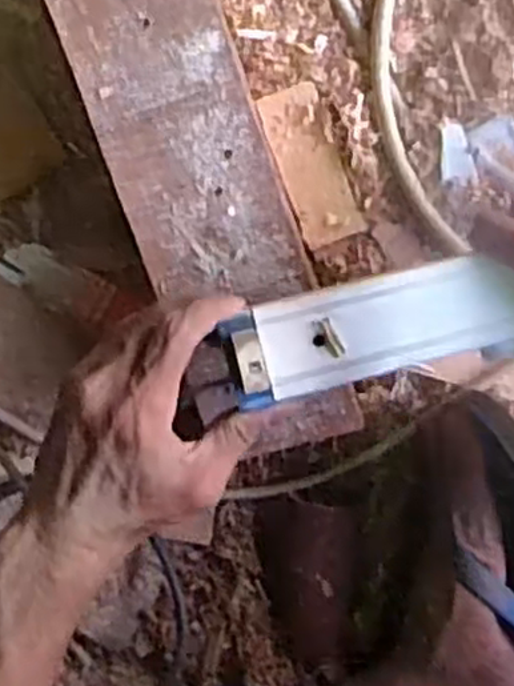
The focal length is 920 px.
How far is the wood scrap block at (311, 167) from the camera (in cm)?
54.4
